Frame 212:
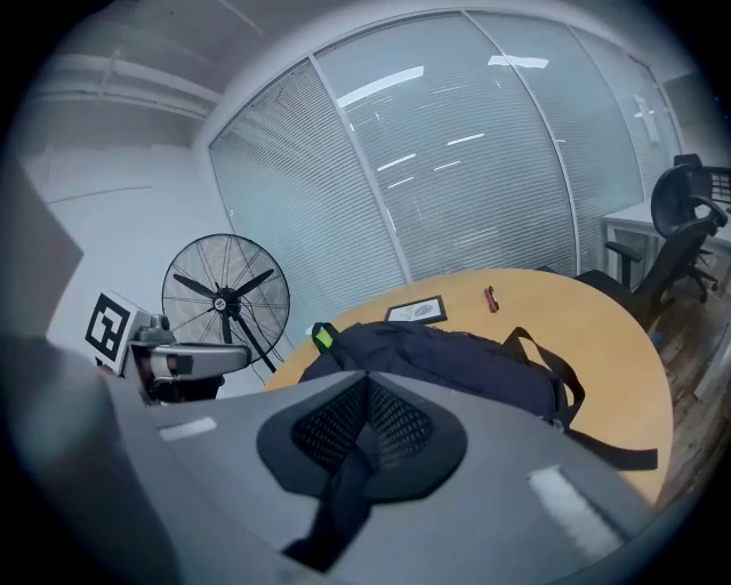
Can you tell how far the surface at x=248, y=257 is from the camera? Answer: 87.4 cm.
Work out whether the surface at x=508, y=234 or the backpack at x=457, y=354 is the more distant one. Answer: The surface at x=508, y=234.
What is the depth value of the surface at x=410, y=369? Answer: 26.5 cm.
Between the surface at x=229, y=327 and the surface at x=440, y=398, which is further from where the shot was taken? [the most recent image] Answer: The surface at x=229, y=327.
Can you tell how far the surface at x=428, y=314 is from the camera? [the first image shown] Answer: 50.3 cm.
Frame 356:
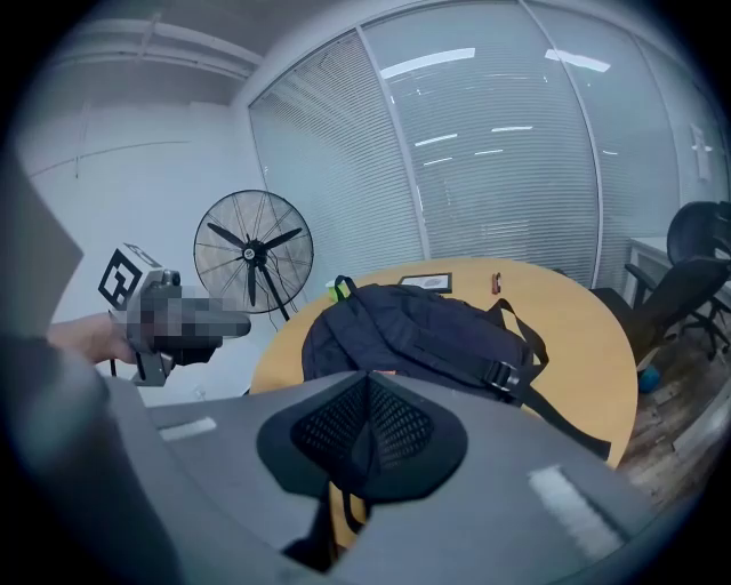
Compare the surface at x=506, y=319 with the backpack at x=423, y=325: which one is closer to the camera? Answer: The surface at x=506, y=319.
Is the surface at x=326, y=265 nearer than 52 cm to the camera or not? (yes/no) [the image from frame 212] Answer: No.
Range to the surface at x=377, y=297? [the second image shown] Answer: 43.8 cm.
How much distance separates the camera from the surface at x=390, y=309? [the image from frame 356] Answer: 38.7 cm.
